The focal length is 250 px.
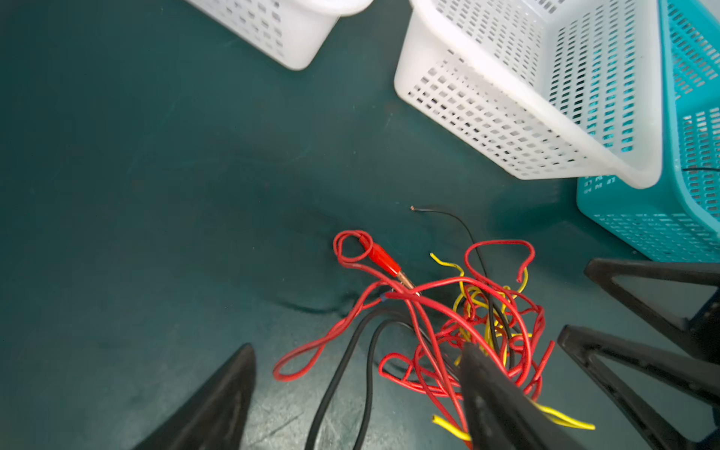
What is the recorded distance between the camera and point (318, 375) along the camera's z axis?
0.631 feet

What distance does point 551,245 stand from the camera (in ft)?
0.990

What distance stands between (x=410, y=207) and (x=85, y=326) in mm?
250

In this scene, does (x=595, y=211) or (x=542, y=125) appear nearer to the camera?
(x=542, y=125)

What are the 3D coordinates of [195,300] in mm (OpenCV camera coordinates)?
(-112, 54, 177)

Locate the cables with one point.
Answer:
[467, 331]

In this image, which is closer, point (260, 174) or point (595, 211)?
point (260, 174)

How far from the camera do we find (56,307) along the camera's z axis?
6.02 inches

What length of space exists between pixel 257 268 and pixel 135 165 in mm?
110

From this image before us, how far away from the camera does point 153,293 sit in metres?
0.170

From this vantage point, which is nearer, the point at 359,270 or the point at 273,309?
the point at 273,309

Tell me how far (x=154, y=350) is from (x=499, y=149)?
33.1 centimetres

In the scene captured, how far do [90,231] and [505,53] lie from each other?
46.9cm

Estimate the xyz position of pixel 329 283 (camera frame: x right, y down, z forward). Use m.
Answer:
(-0.022, 0.051, 0.209)

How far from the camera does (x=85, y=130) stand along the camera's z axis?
0.176 metres

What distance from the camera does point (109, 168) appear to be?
17.6 cm

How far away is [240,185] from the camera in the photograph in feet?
0.662

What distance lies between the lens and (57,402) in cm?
14.5
